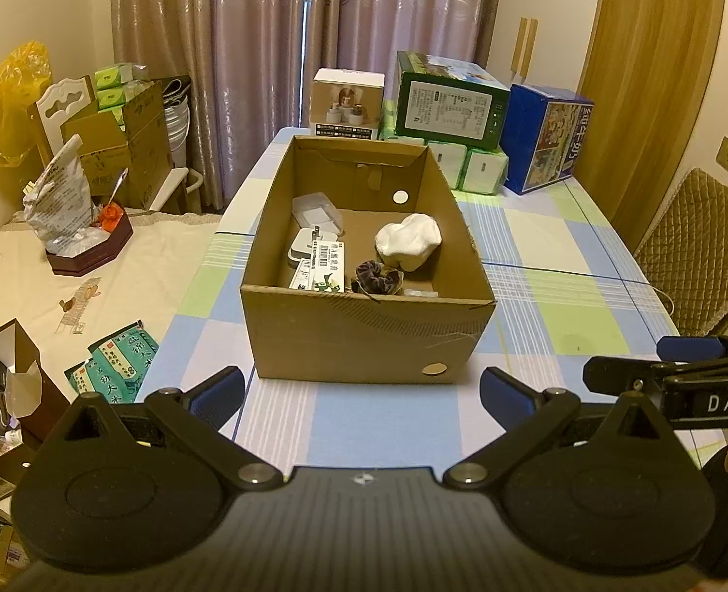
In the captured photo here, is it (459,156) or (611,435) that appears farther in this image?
(459,156)

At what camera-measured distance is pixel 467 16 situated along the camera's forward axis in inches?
46.69

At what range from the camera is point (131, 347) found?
63.5 cm

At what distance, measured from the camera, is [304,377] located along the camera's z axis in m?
0.363

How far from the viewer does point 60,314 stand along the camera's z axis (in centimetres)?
69.3

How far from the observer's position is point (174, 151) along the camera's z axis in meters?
1.372

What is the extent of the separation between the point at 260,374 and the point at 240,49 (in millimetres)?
1593

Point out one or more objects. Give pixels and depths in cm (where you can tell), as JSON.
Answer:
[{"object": "yellow bag", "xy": [15, 101]}, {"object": "white carton", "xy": [347, 103], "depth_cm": 61.0}, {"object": "green carton", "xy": [450, 101], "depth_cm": 56.7}, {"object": "quilted chair", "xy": [697, 246]}]

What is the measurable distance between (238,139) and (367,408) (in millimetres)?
1671

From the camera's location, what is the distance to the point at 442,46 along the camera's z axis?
4.370 ft

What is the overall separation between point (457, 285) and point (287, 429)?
0.231 meters

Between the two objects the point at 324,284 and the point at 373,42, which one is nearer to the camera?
the point at 324,284

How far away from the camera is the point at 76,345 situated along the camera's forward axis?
0.641 meters

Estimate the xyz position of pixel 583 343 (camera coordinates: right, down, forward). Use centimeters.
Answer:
(31.1, 7.0, 44.1)

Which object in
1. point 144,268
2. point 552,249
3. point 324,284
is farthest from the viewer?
point 144,268

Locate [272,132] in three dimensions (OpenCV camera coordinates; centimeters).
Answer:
(-45.1, -79.7, 160.6)

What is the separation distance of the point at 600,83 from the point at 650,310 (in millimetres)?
619

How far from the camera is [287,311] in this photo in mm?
290
